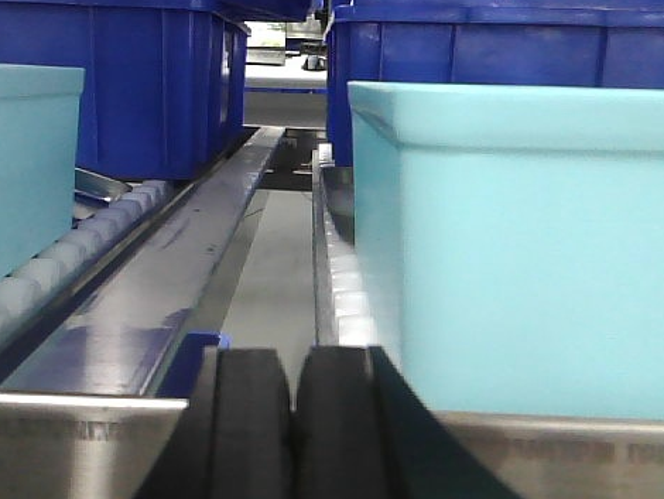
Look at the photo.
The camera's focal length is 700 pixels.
- Tell me how much more distant the roller track @ (23, 293) is than the surface at (21, 417).
1: 0.146 m
2: 0.312 m
- 1
- Camera distance of the surface at (622, 341)?
1: 0.766 m
2: 0.252 m
3: 0.439 m
- 2
- Guess how far the surface at (632, 7) is from the lens.
1: 5.454 m
2: 1.281 m
3: 2.643 m
4: 0.621 m
- 4
- Which of the surface at (52, 450) or the surface at (129, 136) is the shorter distance from the camera?
1: the surface at (129, 136)
2: the surface at (52, 450)
- 2
- From the camera, how far is the surface at (623, 6)?
1: 0.421 m
2: 0.623 m
3: 0.285 m
4: 0.192 m
- 2
- Length of the straight line joining the surface at (21, 417) and the roller track @ (23, 293)?
1: 0.163 m
2: 0.034 m
3: 0.075 m
4: 0.016 m
- 1
- the depth at the surface at (12, 200)?
1: 0.373 m
2: 0.569 m
- 1
